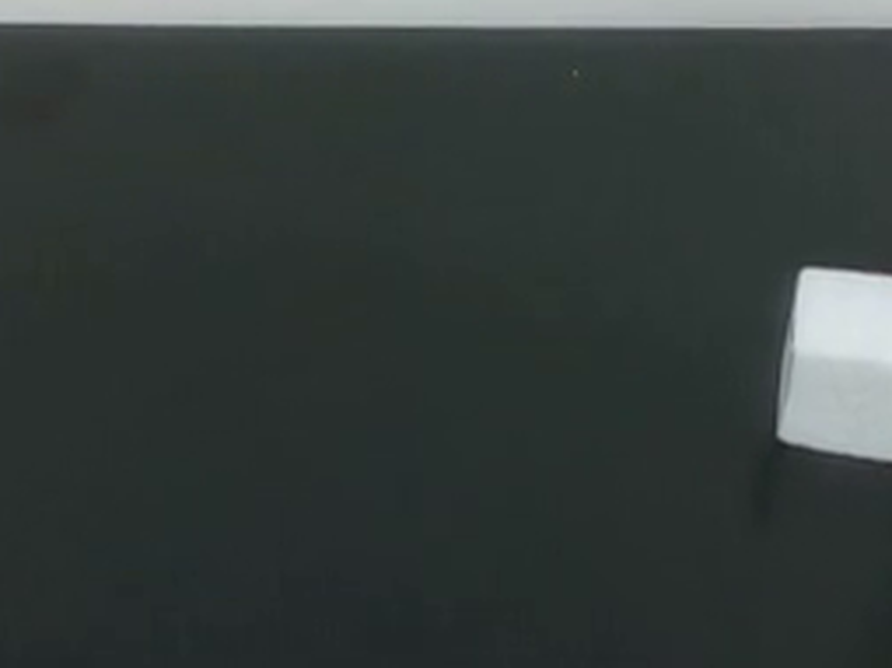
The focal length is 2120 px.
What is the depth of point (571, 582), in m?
0.453
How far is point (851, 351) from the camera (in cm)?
48.2
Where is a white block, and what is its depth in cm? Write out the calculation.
Pixel: (869, 334)
Edges: (852, 453), (878, 273)
Size in the image = sqrt((878 - 852)^2 + (453 - 273)^2) = 182 px
Real size: about 4.3 cm
Distance = focal length * real size / size in the image = 2120 * 4.3 / 182 = 50.1 cm
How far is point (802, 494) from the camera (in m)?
0.481
